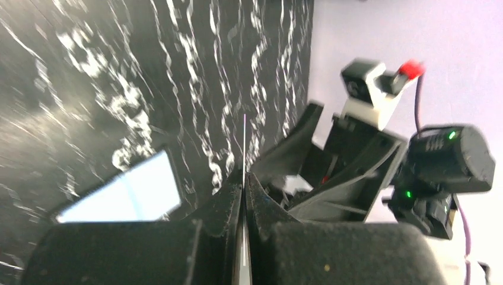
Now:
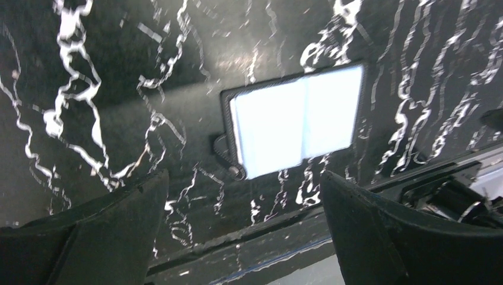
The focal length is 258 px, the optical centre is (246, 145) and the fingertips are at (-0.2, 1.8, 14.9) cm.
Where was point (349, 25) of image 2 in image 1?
[142, 129]
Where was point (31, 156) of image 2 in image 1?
out of view
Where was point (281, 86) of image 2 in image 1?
[102, 189]
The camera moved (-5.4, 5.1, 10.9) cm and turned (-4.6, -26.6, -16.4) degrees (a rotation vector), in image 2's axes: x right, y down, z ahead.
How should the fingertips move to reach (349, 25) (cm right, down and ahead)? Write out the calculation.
In image 1: (142, 129)
Lens distortion: small
Without the rotation = (142, 129) rotated by (4.6, 26.6, 16.4) degrees = (276, 99)
Disparity in y = 99 - 25 = 74 px
Pixels from centre = 99 - 145 = -46 px
Depth = (focal length × move down - pixels from centre × move ahead) / disparity = (258 × 5.1 - (-46) × 10.9) / 74 = (1315.8 - (-501.4)) / 74 = 1817.2 / 74 = 24.6 cm
Right of the camera ≈ 9.9 cm
Down from the camera ≈ -11.6 cm
From the fingertips = (right, down, depth) - fingertips = (9.9, -11.6, 24.6) - (-0.2, 1.8, 14.9) = (10.1, -13.4, 9.7) cm
If I closed now, would that point be between the fingertips? no
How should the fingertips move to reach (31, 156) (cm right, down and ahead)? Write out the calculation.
In image 1: out of view, so can't triangulate
Depth by eye ≈ 19.1 cm
Right of the camera ≈ -16.2 cm
Down from the camera ≈ 0.9 cm
From the fingertips = (right, down, depth) - fingertips = (-16.2, 0.9, 19.1) - (-0.2, 1.8, 14.9) = (-16.0, -0.9, 4.2) cm
If I closed now, would that point be between the fingertips? no
